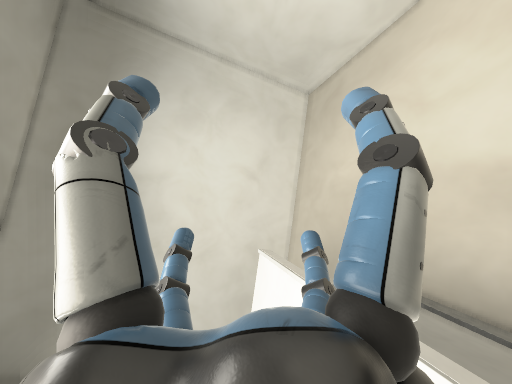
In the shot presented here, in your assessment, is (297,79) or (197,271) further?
(297,79)

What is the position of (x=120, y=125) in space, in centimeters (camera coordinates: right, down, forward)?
(-4.8, -2.3, 6.4)

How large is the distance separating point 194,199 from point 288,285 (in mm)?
1328

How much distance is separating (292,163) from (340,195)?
790mm

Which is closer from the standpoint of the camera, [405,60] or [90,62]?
[405,60]

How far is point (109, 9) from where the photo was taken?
62.89 inches

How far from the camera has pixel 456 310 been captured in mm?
821

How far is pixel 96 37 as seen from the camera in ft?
5.108

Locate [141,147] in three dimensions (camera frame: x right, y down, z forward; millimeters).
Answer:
(-1027, -399, 1646)

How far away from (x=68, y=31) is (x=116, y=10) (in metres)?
0.428

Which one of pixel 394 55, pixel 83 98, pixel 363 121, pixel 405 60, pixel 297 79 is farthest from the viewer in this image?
pixel 297 79

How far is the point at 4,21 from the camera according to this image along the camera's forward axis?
3.622ft

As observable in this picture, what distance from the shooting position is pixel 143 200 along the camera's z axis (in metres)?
1.637

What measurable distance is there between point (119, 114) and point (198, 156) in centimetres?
185.5

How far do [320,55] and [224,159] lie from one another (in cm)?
135.1

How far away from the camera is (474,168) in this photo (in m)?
0.849

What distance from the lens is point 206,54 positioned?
1.882 metres

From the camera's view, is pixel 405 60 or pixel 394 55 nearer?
pixel 405 60

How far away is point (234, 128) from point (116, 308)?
6.747 feet

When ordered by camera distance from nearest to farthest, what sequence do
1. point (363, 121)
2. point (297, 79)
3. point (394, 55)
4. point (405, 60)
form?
1. point (363, 121)
2. point (405, 60)
3. point (394, 55)
4. point (297, 79)

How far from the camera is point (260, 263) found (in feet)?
3.238

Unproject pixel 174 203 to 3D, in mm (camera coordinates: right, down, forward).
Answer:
(-767, 108, 1726)

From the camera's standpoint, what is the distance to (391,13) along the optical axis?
1316mm
